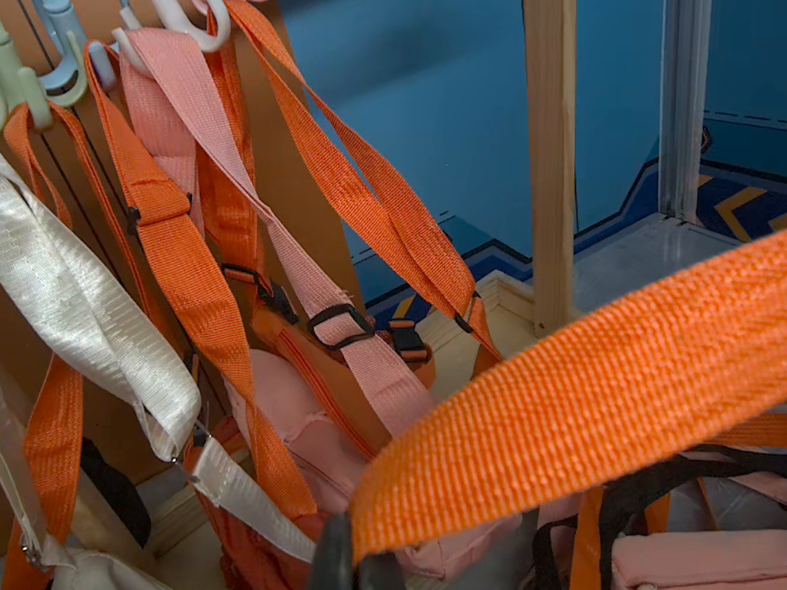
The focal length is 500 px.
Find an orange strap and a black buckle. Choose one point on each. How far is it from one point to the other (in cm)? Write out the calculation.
Orange strap: at (388, 216), depth ~ 33.5 cm
Black buckle: at (319, 318), depth ~ 32.3 cm
Difference across the image ~ 7.7 cm
Depth difference = 33.5 - 32.3 = 1.2 cm
Total distance = sqrt(difference across the image**2 + depth difference**2) = sqrt(7.7**2 + 1.2**2) = 7.8 cm
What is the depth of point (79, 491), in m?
0.34
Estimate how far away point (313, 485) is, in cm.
42.4
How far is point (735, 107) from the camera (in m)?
0.75
